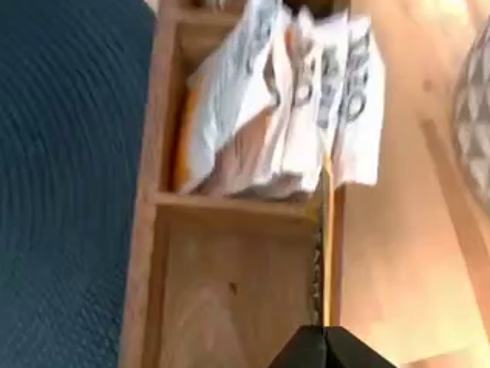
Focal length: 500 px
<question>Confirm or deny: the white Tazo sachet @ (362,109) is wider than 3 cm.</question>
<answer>no</answer>
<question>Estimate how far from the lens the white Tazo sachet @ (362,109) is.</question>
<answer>Roughly 16.7 cm from the viewpoint.</answer>
